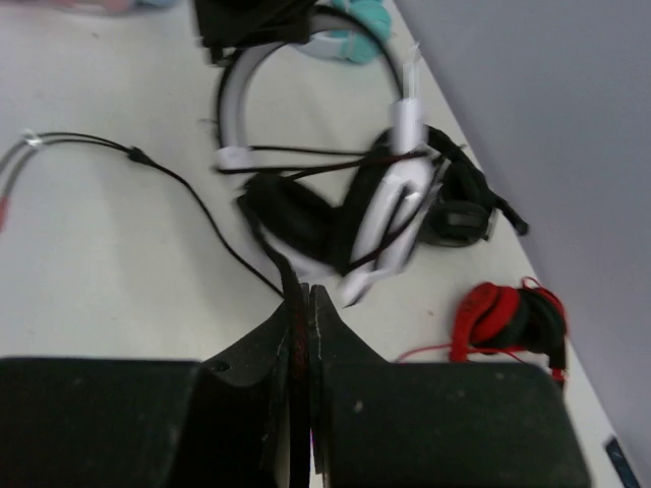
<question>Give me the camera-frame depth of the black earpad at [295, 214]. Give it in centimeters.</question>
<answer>27.8 centimeters</answer>
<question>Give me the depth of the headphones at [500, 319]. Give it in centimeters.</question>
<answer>45.7 centimeters</answer>
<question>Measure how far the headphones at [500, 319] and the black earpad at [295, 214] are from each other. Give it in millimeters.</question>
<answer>305 millimeters</answer>
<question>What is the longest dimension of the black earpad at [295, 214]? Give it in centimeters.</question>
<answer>6.9 centimeters</answer>
